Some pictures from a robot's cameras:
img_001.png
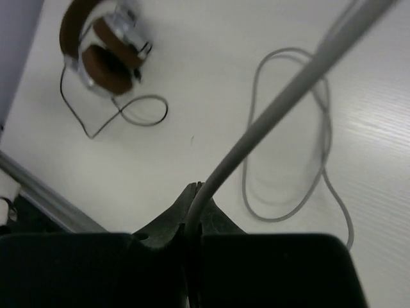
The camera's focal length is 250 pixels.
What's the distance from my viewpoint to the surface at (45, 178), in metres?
Its depth is about 0.484 m.
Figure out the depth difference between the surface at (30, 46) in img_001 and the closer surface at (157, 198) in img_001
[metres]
Something like 0.169 m.
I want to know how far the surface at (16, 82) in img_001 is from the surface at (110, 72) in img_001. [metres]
About 0.368 m, straight-line.
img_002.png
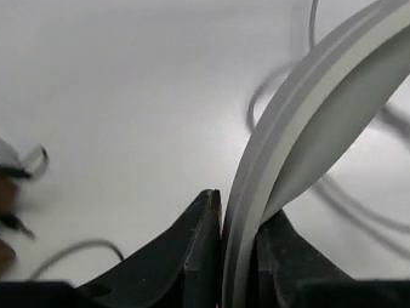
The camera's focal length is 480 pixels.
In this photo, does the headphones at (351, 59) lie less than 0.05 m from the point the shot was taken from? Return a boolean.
False
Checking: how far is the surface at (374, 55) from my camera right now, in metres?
The surface at (374, 55) sits about 0.118 m away.
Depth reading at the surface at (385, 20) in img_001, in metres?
Looks like 0.264 m.
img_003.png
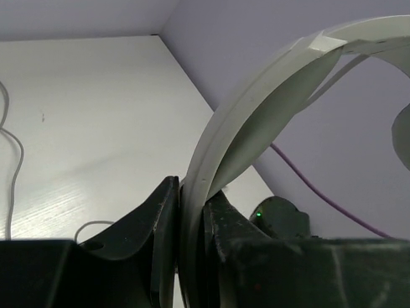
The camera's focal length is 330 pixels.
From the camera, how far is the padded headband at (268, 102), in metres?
About 0.118 m from the camera.
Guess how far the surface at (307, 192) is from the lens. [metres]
Roughly 0.859 m from the viewpoint.
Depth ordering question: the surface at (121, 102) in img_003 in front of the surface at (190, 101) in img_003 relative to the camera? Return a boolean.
True
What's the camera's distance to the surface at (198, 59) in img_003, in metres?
Estimated at 0.937 m.
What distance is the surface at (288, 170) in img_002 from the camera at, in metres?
Around 0.120 m.
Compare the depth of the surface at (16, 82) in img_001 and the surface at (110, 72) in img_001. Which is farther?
The surface at (16, 82) in img_001 is further away.
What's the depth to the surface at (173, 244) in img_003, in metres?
0.115 m, roughly.
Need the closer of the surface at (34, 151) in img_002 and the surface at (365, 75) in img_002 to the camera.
The surface at (365, 75) in img_002 is closer to the camera.
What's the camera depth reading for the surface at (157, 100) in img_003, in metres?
About 0.816 m.
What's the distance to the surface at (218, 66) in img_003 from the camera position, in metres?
Looks like 0.903 m.
